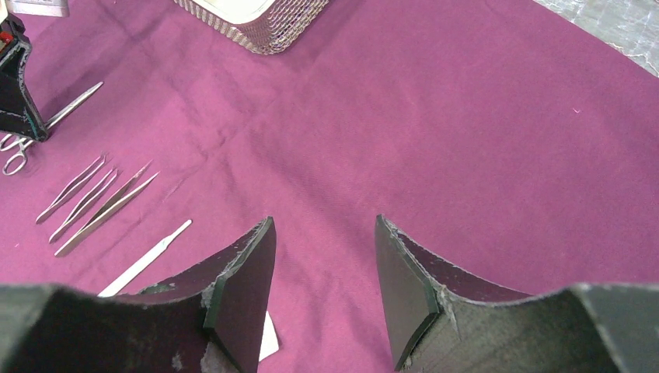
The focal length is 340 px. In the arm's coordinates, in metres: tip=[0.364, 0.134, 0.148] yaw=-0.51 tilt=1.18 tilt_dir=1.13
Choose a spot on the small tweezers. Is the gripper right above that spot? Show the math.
Small tweezers: at (85, 203)
Where the gripper would land: (353, 253)
Gap right in the image ≈ -0.275 m
Gap up in the image ≈ 0.053 m
Image right, in the arm's axes = (cos(yaw), sin(yaw)) = (cos(-0.51), sin(-0.51)) = (0.873, -0.488)
Image up, in the arm's axes = (-sin(yaw), cos(yaw)) = (0.488, 0.873)
Move = gap right × image right + gap up × image up = -0.275 × (0.873, -0.488) + 0.053 × (0.488, 0.873) = (-0.214, 0.180) m
New position = tip + move = (0.364, 0.134) + (-0.214, 0.180) = (0.150, 0.314) m
Length of the move = √((-0.214)² + 0.180²) = 0.280 m
Lined up (within 0.02 m)? 0.280 ≥ 0.02, so no
